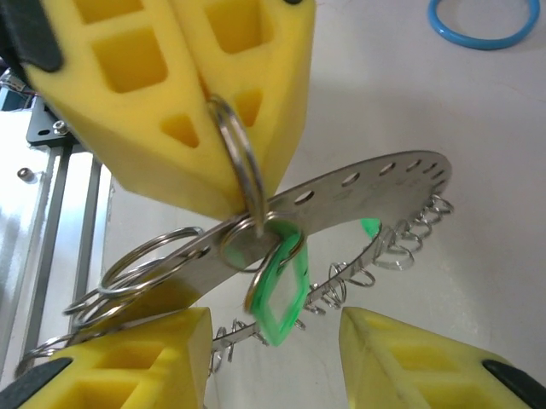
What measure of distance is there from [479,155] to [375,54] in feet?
0.487

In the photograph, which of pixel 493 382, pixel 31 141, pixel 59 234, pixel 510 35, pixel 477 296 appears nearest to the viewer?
pixel 493 382

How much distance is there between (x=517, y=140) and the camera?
0.927ft

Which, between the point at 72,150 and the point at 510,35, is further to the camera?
the point at 510,35

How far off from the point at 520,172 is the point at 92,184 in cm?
35.3

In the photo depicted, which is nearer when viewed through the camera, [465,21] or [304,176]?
[304,176]

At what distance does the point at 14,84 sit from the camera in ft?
1.009

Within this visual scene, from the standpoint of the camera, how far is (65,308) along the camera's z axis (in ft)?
0.761

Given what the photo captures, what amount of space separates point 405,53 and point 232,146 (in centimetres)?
35.5

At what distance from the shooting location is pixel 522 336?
0.684 ft

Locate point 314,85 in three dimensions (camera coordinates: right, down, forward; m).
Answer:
(0.042, -0.116, 0.326)

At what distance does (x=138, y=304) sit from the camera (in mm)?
77

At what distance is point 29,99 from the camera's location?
334 millimetres

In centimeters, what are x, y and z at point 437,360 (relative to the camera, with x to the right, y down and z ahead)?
(3.4, 3.2, 6.8)

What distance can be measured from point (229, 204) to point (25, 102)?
0.378 m

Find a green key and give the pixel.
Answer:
(276,295)

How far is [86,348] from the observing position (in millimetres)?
68

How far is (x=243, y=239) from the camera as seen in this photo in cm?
7.6
